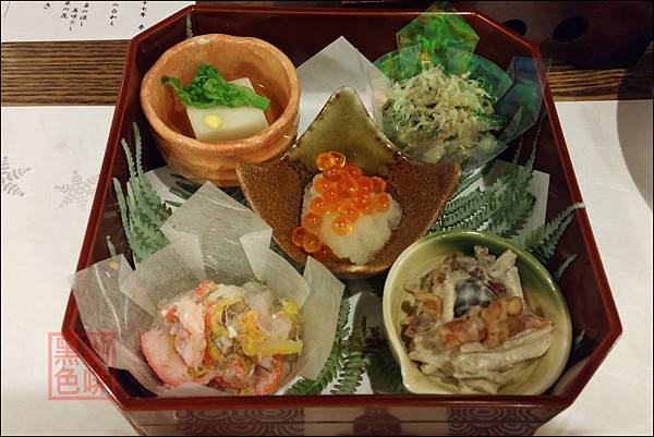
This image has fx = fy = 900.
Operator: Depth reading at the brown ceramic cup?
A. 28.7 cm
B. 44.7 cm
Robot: B
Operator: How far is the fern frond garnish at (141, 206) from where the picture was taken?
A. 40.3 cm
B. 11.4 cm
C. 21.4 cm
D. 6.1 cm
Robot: A
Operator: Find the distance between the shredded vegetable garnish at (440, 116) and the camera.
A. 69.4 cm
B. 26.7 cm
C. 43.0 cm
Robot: C
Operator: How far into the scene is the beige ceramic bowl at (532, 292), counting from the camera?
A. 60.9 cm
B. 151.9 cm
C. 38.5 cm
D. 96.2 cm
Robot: C
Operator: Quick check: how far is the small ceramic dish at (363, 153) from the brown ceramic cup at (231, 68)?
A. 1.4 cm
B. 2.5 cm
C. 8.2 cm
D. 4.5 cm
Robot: C
